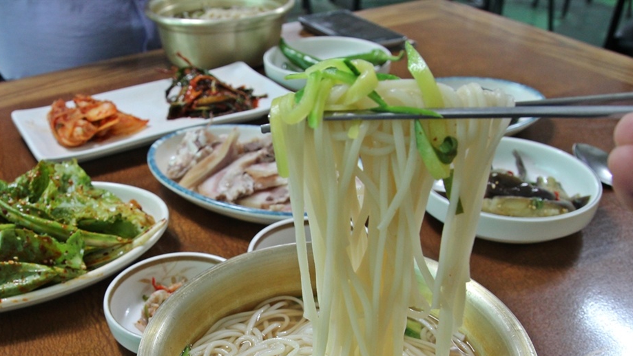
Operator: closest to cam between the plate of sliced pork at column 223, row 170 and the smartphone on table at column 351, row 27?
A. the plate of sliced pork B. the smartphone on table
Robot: A. the plate of sliced pork
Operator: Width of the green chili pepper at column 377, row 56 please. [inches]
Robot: 0.7in
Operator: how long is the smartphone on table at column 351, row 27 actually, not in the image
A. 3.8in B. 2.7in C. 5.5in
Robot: C. 5.5in
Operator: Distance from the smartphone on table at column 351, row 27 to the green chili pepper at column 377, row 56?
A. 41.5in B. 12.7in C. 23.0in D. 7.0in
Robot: D. 7.0in
